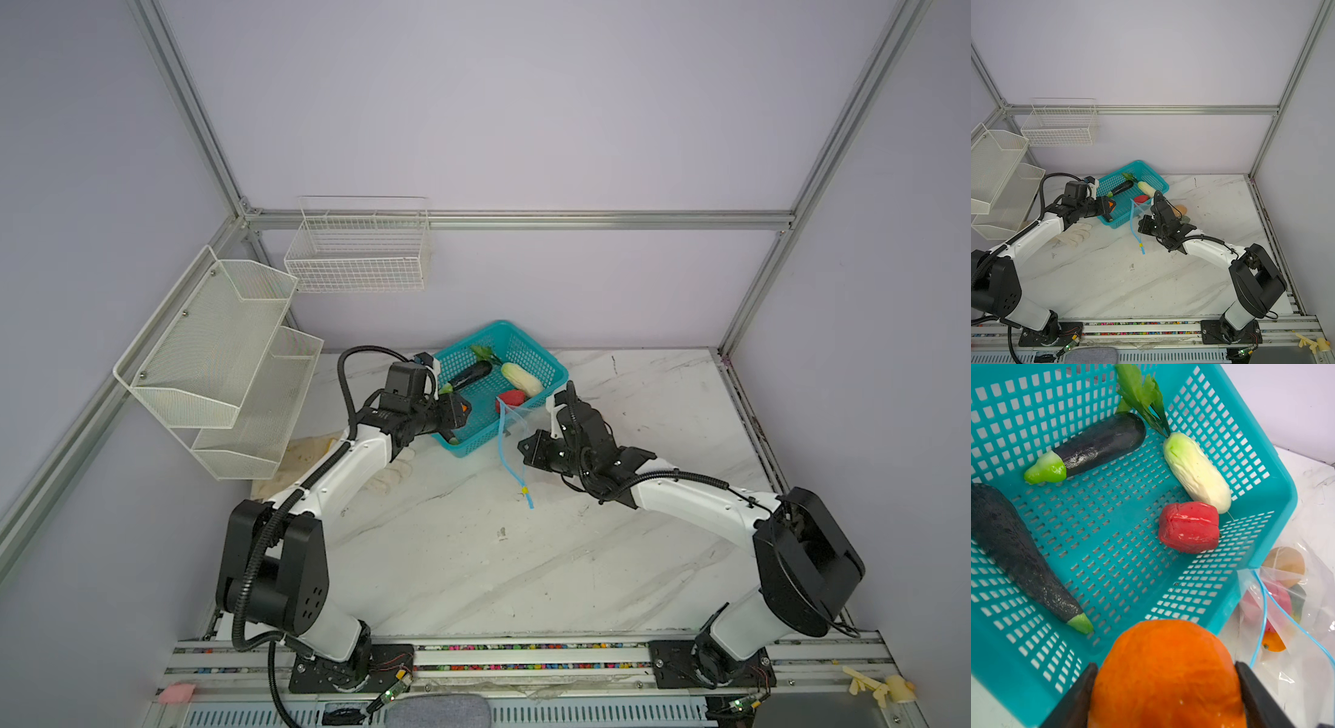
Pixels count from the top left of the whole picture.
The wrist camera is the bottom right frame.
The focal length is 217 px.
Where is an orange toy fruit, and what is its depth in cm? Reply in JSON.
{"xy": [1167, 684], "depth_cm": 6.9}
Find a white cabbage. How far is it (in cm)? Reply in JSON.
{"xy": [1195, 471], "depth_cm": 29.7}
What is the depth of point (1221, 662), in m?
0.08
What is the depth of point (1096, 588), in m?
0.24
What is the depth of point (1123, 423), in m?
0.27
